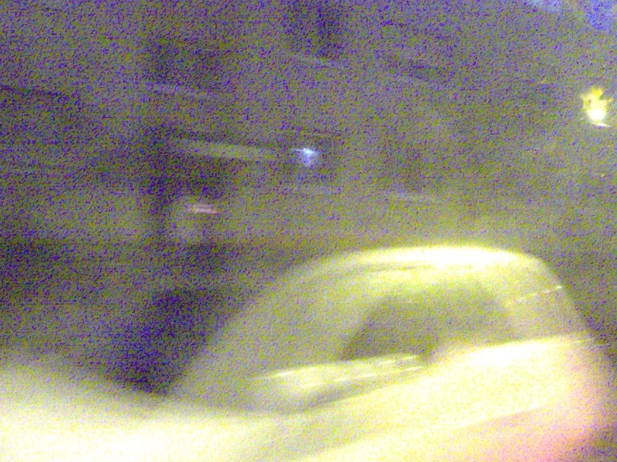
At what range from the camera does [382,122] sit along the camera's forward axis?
1806 centimetres

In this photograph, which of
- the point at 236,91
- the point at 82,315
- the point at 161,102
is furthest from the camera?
the point at 236,91

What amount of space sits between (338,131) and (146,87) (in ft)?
16.5

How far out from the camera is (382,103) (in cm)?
1802

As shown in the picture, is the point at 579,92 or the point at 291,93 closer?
the point at 291,93

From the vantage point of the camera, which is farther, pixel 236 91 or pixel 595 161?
pixel 595 161

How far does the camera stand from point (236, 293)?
117 inches

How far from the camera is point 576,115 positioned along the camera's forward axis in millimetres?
23486

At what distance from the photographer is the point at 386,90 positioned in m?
18.1

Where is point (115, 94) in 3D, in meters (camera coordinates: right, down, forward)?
(-3.51, -2.38, 13.47)

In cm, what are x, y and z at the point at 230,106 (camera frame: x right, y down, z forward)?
(-163, -248, 1550)

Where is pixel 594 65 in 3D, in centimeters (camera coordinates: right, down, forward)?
(872, -488, 2414)

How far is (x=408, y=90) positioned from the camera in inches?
733

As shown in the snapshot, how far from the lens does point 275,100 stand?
626 inches

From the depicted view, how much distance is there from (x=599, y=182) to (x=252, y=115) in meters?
14.0

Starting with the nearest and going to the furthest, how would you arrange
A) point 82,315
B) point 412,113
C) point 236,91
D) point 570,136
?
point 82,315, point 236,91, point 412,113, point 570,136

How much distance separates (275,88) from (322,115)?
54.9 inches

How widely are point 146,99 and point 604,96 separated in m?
16.6

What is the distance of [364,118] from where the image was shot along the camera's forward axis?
1768cm

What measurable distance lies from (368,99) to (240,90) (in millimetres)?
3654

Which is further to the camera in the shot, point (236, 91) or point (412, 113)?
point (412, 113)

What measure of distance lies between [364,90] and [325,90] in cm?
125

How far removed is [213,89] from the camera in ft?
50.6
